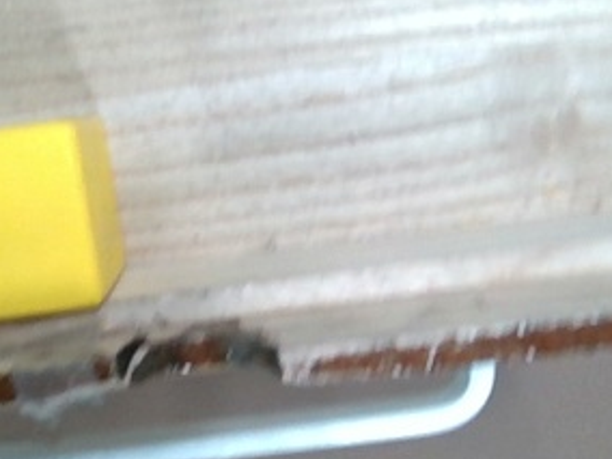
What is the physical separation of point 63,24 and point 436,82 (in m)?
0.115

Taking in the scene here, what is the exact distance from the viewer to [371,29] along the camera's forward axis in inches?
10.06

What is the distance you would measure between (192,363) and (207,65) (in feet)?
0.302

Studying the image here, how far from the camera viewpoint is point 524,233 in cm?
25.8

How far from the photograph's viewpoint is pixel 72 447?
0.255 metres

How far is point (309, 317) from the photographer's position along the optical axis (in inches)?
9.05

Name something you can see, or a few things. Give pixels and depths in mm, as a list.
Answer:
- handle (220, 429): 264 mm
- block (7, 227): 207 mm

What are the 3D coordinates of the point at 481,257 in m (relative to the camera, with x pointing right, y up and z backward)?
(0.050, -0.008, -0.246)

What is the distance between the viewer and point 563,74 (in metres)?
0.263

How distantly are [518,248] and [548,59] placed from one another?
60mm

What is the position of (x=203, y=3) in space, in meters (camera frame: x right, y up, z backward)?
(-0.031, 0.068, -0.249)

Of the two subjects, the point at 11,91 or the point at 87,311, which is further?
the point at 11,91

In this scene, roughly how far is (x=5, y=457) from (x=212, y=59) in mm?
137

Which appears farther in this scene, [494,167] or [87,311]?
[494,167]

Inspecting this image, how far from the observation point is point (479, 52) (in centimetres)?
26.0

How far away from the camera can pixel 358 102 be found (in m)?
0.259

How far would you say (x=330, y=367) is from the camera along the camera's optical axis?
0.212 metres

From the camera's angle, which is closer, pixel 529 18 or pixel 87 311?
pixel 87 311
